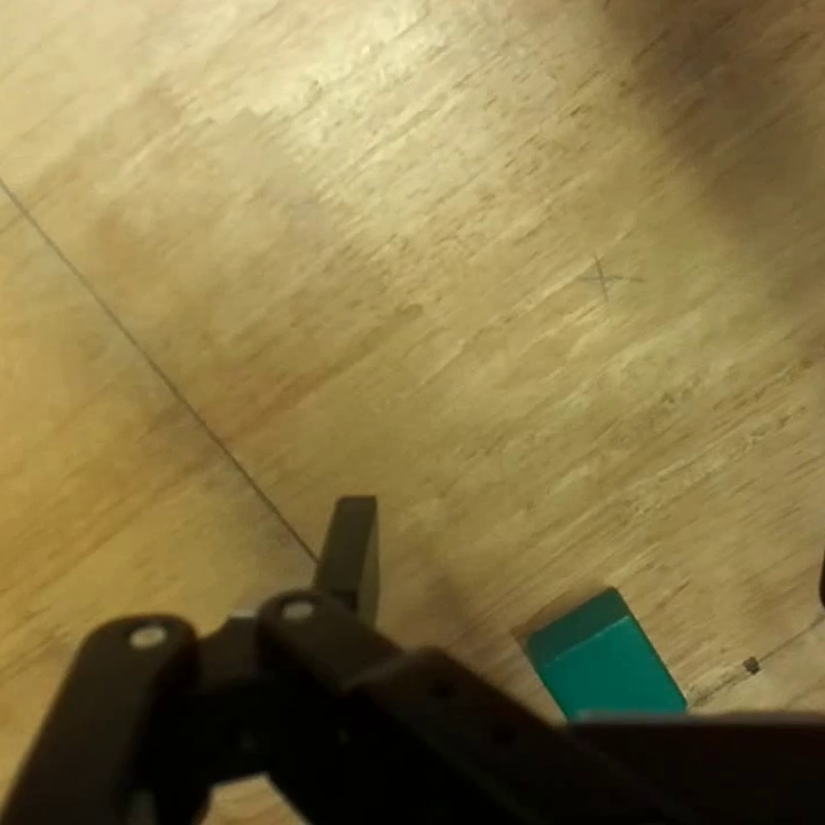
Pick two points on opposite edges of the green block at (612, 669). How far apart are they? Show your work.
Real span ≈ 3.1 cm
Edge pixels: (558, 703), (651, 646)
Apparent span = √((651 - 558)² + (703 - 646)²) = 109 px
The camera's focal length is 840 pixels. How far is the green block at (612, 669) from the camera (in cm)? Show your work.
Distance from the camera = focal length × real span / apparent span = 840 × 3.1 / 109 = 23.9 cm
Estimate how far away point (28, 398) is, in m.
0.25
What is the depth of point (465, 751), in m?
0.08
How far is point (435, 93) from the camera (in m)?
0.24
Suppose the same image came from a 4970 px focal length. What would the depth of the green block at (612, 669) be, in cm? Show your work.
Distance from the camera = focal length × real span / apparent span = 4970 × 3.1 / 109 = 141.3 cm
